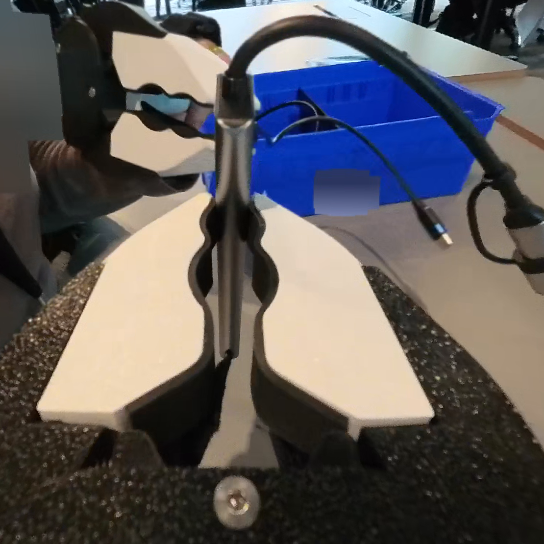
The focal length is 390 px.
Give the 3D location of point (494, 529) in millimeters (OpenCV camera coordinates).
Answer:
(28, 32, 58)

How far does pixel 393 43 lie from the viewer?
0.954m

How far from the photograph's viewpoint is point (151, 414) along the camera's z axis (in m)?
0.067

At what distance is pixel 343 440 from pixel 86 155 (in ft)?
0.744

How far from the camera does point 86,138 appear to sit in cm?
21.7

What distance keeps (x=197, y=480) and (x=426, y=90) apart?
91mm

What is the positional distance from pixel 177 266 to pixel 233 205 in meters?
0.029

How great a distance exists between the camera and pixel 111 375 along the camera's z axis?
6.9 centimetres

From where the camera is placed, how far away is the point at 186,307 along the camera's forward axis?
0.083 m

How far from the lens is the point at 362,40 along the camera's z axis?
0.085 meters

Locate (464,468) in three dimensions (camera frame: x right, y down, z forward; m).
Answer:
(0.027, 0.028, 0.064)

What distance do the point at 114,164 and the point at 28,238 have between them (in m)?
0.140

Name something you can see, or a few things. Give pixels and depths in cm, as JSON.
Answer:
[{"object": "blue divided bin", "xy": [398, 160], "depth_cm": 40.4}, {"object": "hub", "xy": [230, 164], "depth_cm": 9.9}]

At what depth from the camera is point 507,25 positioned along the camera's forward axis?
10.623 feet

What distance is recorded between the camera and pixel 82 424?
6.3cm
